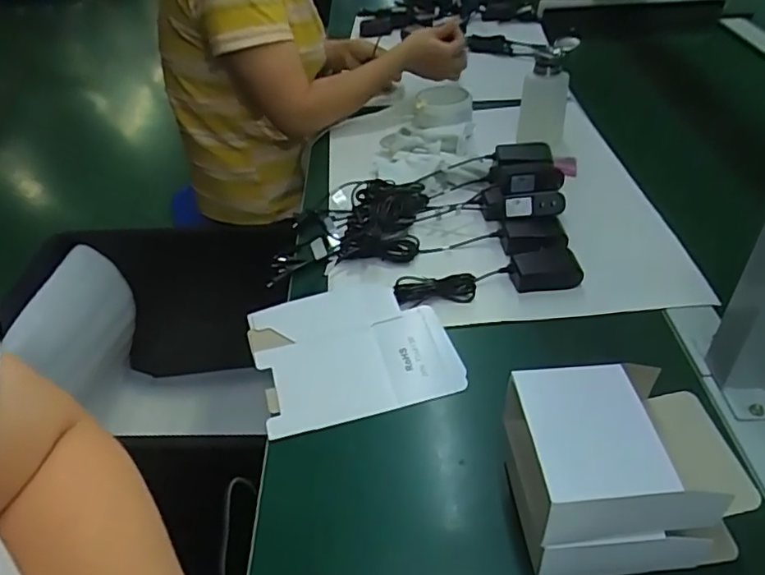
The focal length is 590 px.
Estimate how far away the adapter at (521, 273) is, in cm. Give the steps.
Edge pixels: (394, 290), (579, 266)
Physical span ~ 20.7 cm
Apparent span = sqrt((579 - 394)**2 + (290 - 266)**2) = 187 px
Distance from the camera = focal length * physical span / apparent span = 590 * 20.7 / 187 = 65.3 cm
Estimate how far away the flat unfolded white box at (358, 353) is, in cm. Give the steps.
Edge pixels: (266, 421), (466, 371)
Physical span ~ 20.8 cm
Apparent span = sqrt((466 - 266)**2 + (421 - 371)**2) = 206 px
Distance from the camera = focal length * physical span / apparent span = 590 * 20.8 / 206 = 59.6 cm
